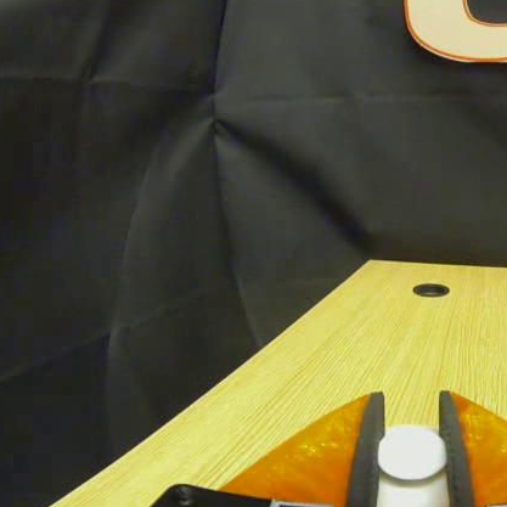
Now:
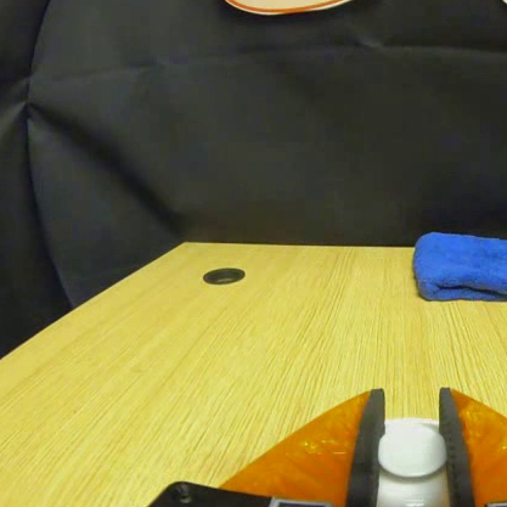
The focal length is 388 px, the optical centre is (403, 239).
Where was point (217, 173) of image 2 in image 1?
[417, 199]
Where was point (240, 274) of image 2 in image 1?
[443, 288]
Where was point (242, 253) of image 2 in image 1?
[433, 271]
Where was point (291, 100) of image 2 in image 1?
[488, 140]
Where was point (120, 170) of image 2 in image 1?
[317, 191]
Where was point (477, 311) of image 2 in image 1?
out of view
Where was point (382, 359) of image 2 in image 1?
out of view
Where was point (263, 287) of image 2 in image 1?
[472, 299]
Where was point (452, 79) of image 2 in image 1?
out of view
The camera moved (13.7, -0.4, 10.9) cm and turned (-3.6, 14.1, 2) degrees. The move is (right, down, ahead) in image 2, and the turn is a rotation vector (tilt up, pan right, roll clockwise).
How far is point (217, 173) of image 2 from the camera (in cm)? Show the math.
Match in image 1: (417, 199)
Lens distortion: too large to triangulate
Depth by eye ~ 52.4 cm
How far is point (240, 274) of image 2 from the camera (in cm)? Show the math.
Match in image 1: (443, 288)
Lens distortion: too large to triangulate
Depth by eye ~ 48.2 cm
